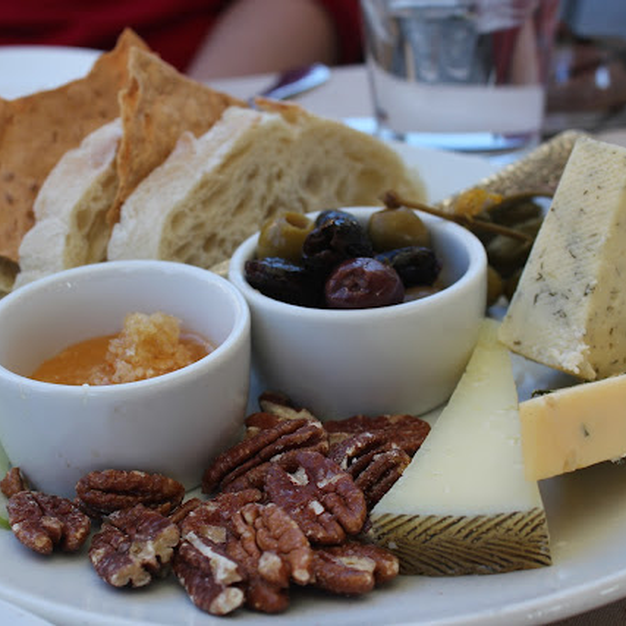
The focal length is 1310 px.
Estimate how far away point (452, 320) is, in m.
0.368
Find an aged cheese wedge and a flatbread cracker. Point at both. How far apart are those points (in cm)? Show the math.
Aged cheese wedge: at (469, 484), depth ≈ 30.7 cm
Flatbread cracker: at (34, 145), depth ≈ 44.6 cm
Offset in the image plane ≈ 15.9 cm
Depth offset = 44.6 - 30.7 = 13.9 cm
Straight-line distance = √(offset in the image plane² + depth offset²) = √(15.9² + 13.9²) = 21.1 cm
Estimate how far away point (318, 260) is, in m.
0.370
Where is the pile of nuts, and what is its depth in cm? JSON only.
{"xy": [242, 513], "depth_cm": 31.0}
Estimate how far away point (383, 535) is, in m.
0.304
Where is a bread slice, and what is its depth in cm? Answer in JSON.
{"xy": [252, 183], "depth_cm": 44.1}
